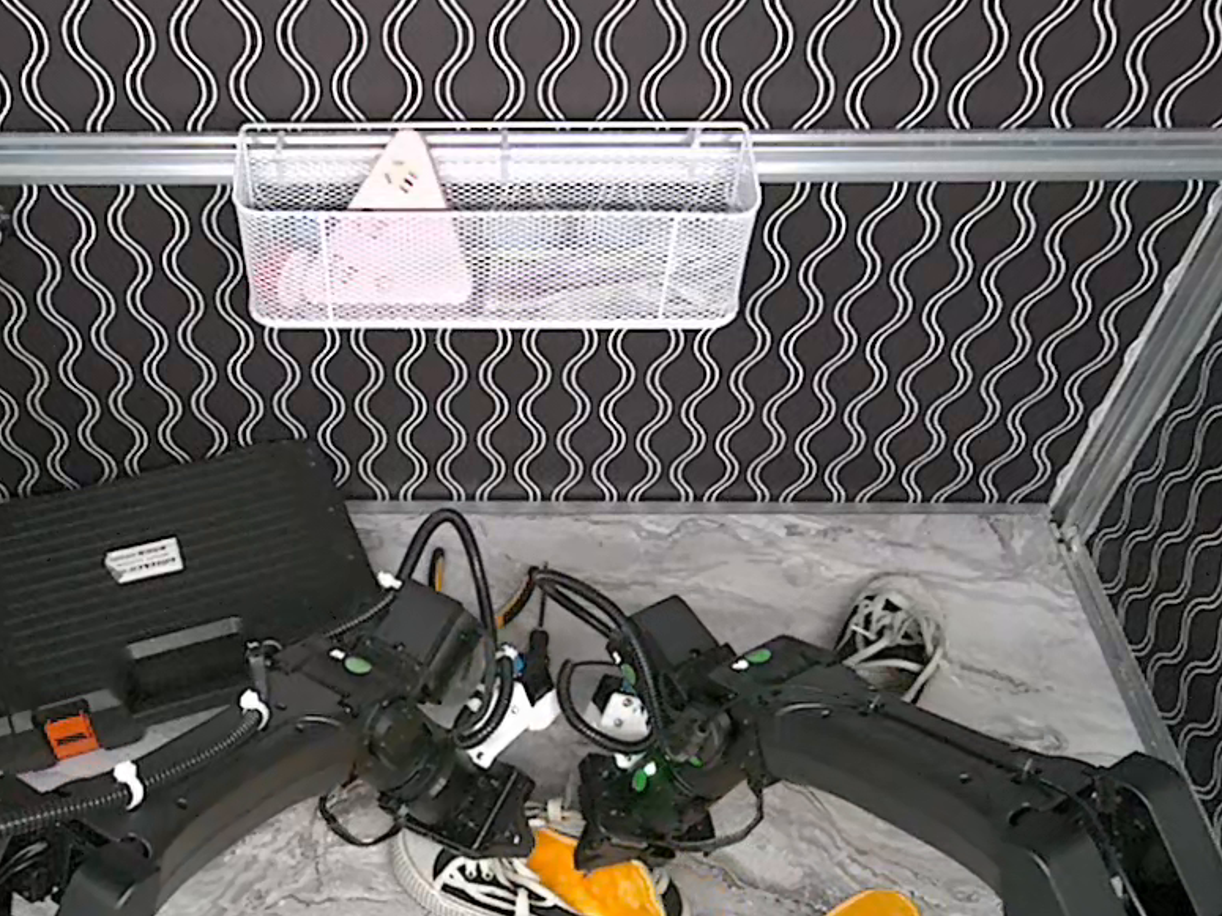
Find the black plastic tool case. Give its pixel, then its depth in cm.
(85, 612), 105.7 cm
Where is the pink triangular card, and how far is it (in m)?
(371, 262), 0.896 m
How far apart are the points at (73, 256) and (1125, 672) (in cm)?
107.8
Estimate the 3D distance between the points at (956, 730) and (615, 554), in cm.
62.1
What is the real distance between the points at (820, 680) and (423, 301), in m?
0.44
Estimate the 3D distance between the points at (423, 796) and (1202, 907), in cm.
43.2
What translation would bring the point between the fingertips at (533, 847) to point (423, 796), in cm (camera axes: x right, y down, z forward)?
-7.9, -5.2, -10.2
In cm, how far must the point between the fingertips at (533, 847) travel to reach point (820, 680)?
28.3
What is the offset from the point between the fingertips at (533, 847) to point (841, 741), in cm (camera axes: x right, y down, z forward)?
14.4, -10.2, -25.5
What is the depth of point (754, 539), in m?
1.21
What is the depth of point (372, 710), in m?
0.65
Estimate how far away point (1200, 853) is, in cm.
52.1
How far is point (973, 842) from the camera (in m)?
0.55
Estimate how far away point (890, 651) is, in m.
1.03
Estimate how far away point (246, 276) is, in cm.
92.0
